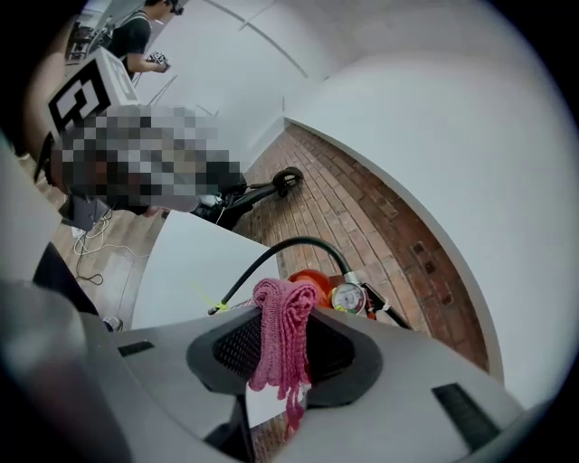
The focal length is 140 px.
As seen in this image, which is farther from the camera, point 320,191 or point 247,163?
point 247,163

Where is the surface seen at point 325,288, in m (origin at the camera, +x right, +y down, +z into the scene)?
(0.049, 0.061, 0.162)

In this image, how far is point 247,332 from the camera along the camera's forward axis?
77 millimetres

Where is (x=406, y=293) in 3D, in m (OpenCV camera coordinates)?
(0.398, 0.178, 0.349)

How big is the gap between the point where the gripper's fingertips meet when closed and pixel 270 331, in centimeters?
2.5

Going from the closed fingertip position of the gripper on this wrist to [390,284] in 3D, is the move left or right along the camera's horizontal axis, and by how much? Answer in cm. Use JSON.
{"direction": "right", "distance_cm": 37.0}

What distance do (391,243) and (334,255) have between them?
416 millimetres

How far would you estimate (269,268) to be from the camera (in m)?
0.743

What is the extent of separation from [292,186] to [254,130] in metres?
1.710

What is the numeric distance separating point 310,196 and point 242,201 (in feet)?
1.394

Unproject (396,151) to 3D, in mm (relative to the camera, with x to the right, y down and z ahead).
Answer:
(412, -328, 376)

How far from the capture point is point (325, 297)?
15.1 cm

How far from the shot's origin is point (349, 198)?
25.18 inches

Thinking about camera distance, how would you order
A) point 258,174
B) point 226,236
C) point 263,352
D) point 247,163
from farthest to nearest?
point 247,163, point 258,174, point 226,236, point 263,352

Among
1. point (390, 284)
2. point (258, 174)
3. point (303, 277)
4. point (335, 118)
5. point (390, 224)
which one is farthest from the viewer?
point (258, 174)

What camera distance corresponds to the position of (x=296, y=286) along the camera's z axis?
96mm

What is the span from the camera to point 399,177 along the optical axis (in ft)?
1.160

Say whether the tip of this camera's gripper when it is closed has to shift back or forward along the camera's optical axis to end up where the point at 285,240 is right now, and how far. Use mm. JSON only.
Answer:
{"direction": "forward", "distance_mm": 133}

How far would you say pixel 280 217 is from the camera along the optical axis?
3.215 feet

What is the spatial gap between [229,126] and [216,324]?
2616 millimetres

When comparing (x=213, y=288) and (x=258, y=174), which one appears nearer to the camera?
(x=213, y=288)

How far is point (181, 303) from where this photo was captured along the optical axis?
33.9cm

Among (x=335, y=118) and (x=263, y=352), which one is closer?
(x=263, y=352)

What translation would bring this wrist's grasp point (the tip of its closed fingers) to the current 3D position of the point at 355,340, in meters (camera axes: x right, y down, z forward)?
(0.041, -0.004, -0.053)

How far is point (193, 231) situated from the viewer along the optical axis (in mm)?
503

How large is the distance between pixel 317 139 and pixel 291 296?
138.6cm

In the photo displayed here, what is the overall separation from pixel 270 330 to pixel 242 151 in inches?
102.72
